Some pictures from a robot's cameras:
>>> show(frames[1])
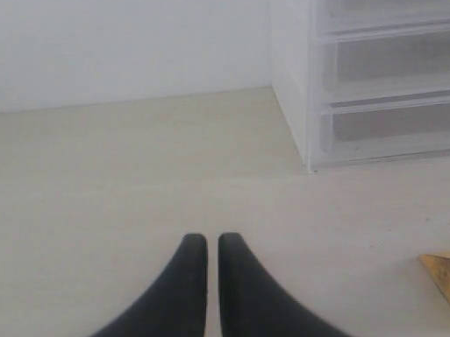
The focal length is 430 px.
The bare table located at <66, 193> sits 48.0 cm from the camera.
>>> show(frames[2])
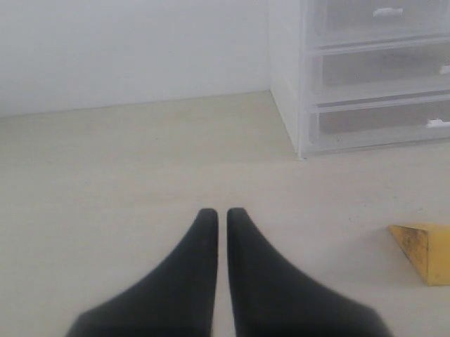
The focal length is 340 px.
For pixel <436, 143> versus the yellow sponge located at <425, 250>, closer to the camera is the yellow sponge located at <425, 250>.
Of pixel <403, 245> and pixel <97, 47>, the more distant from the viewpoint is pixel <97, 47>.
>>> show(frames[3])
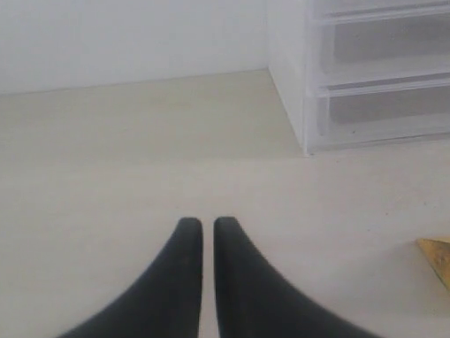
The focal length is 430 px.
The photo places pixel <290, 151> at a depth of 48.7 cm.
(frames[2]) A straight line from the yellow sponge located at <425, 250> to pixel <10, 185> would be 50.3 cm long.
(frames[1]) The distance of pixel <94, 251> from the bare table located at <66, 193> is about 11.2 cm.
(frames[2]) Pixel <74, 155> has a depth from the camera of 53.9 cm.
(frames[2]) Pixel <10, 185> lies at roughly 48.4 cm from the camera.
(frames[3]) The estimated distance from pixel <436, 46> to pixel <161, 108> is 34.2 cm.
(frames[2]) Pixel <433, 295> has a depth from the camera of 29.0 cm.
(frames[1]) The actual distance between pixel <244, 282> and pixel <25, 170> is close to 50.5 cm.
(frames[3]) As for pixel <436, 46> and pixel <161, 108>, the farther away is pixel <161, 108>.
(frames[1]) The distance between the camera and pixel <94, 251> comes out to 39.6 cm.
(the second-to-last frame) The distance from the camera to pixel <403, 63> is 41.1 cm.
